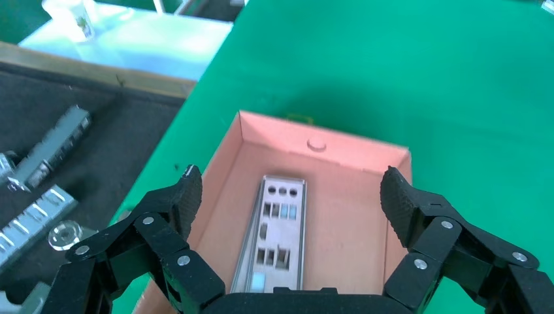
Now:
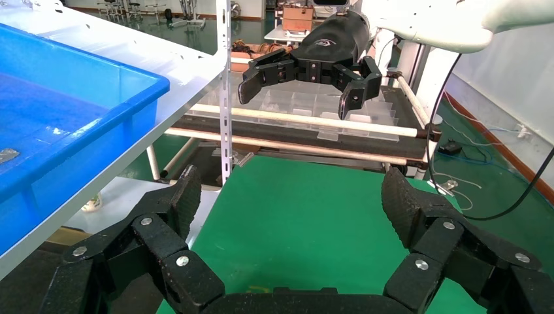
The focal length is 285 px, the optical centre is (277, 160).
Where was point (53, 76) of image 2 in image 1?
out of view
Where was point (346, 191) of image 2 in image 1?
[418, 13]
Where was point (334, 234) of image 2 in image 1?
[402, 61]
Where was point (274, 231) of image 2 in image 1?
[318, 54]
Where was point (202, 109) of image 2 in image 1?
out of view
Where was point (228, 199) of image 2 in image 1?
[254, 16]
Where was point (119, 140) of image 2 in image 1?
out of view
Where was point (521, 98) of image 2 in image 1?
out of view
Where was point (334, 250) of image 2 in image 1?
[403, 79]
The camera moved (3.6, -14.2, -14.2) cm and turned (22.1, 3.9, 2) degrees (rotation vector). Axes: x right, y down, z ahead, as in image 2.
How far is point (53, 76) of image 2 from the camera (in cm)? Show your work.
Same point in image 1: out of view, so can't triangulate
Depth by eye ≈ 42.5 cm
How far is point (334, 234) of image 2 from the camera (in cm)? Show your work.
Same point in image 1: (402, 61)
Lens distortion: small
Corrected for the turn = (402, 61) rotated by (-22.1, -3.9, -2) degrees = (372, 172)
Parallax in y = 172 − 234 = -62 px
Pixels from centre = 172 − 160 = 12 px
Depth = (focal length × move down − pixels from centre × move ahead) ÷ parallax = (285 × (-14.2) − 12 × (-14.2)) ÷ (-62) = (-4047 − (-170.4)) ÷ (-62) = -3876.6 ÷ (-62) = 62.5 cm
